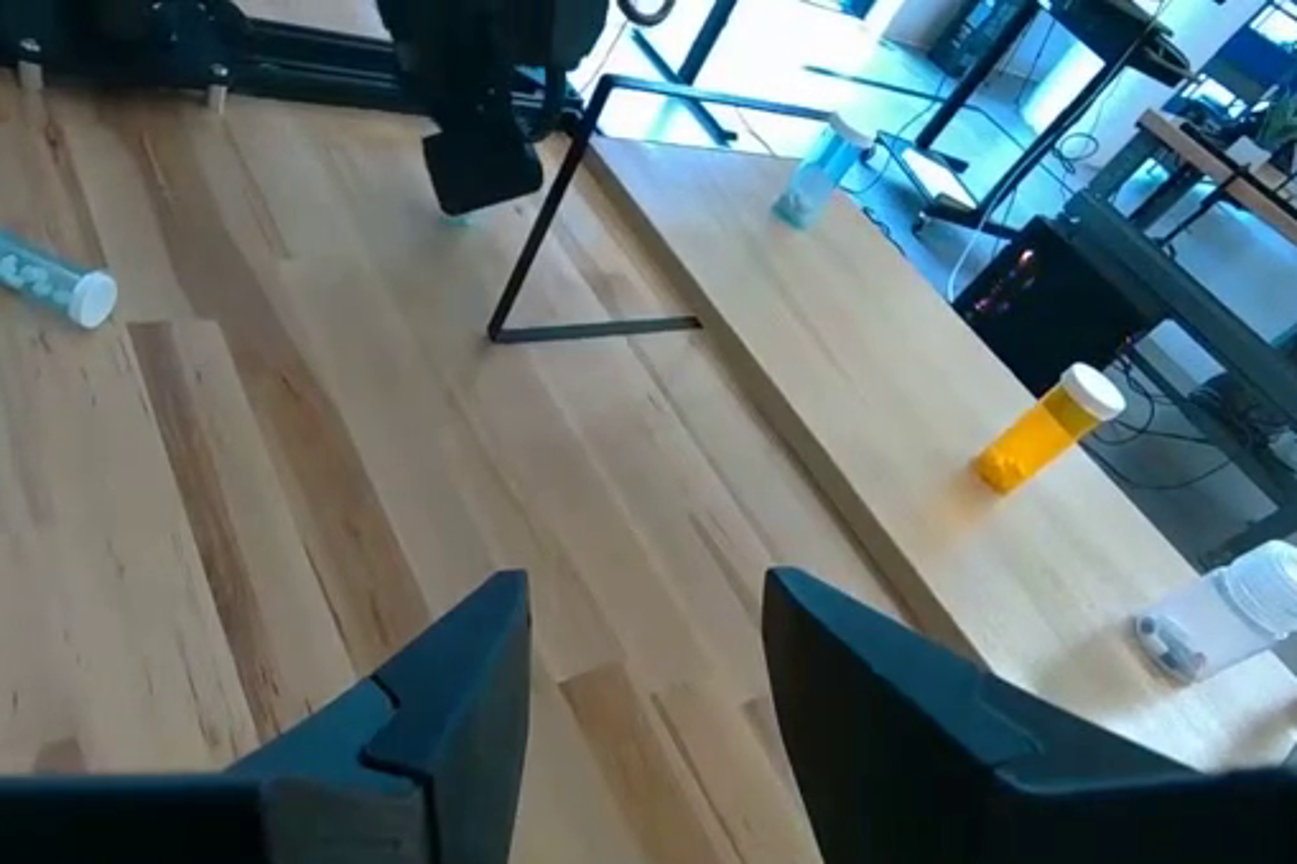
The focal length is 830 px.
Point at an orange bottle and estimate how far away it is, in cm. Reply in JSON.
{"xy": [1084, 403], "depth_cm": 33.9}
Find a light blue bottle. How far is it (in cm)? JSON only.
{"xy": [75, 291], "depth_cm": 39.1}
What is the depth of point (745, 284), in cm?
40.1
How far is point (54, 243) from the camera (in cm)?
42.7
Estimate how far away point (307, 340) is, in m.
0.460
